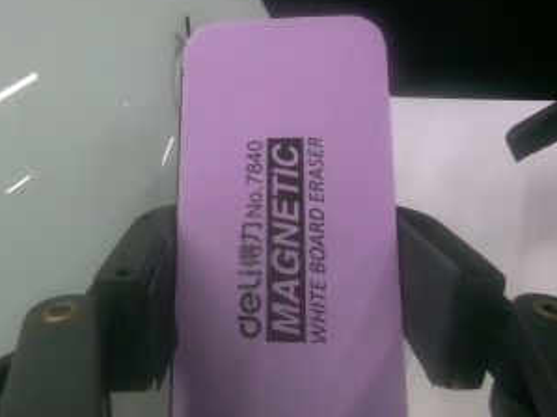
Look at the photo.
How big is the depth gap between the spot at x=459, y=147 and the spot at x=203, y=226? 33.4 cm
Please compute the straight-line distance between the spot at x=343, y=322 and the spot at x=353, y=337. 0.4 cm
Judging from the image, how far is the spot at x=459, y=147 from the spot at x=362, y=278? 38.0 cm
What's the distance between the spot at x=271, y=67 and the spot at x=323, y=86? 1.2 cm
Estimate the camera's range to the spot at x=362, y=278. 8.2 cm
I'd like the distance from the camera to the spot at x=343, y=322. 8.1 cm
Along the viewing direction, how far away is the spot at x=353, y=337? 8.1 cm
Estimate depth: the spot at x=323, y=86. 8.7 cm
